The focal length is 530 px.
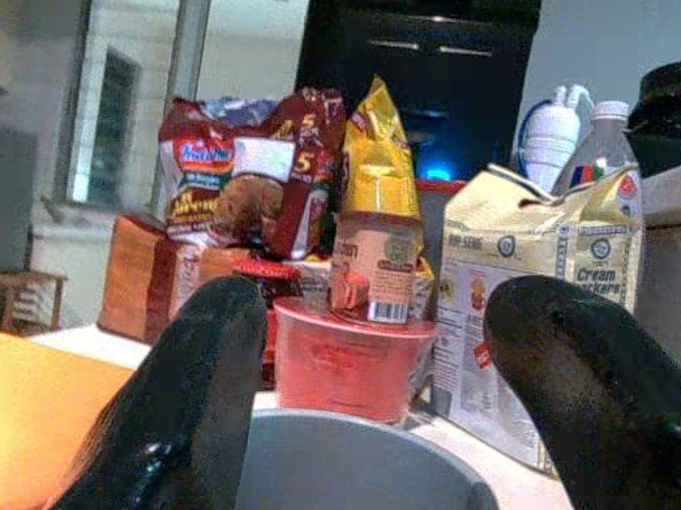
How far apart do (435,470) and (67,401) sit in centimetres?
16.1

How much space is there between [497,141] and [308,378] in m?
0.389

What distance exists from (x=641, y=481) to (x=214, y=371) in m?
0.054

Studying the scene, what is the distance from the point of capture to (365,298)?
36.4 centimetres

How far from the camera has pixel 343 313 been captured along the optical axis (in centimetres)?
37.3

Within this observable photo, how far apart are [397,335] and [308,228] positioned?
0.178 m

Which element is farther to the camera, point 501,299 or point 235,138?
point 235,138

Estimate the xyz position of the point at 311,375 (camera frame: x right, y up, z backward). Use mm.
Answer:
(-20, -84, -370)

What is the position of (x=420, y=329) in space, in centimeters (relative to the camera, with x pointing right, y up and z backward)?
(5.9, -5.4, -38.2)

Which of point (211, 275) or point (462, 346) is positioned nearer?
point (462, 346)

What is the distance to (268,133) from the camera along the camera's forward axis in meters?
0.525

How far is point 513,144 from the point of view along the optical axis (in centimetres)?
63.3

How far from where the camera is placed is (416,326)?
38.5cm

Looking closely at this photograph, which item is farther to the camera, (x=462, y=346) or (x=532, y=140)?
(x=532, y=140)

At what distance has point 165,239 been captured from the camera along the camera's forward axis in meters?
0.528

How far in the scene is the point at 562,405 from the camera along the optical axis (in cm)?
7.8

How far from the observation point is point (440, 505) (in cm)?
15.2

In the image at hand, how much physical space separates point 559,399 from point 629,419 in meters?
0.017

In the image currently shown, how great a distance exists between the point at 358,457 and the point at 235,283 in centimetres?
10.8

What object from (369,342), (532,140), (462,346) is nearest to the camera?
(369,342)

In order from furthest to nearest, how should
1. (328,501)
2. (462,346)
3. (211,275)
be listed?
1. (211,275)
2. (462,346)
3. (328,501)

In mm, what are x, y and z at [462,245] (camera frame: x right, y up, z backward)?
(98, 7, -421)

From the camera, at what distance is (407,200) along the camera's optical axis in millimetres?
487
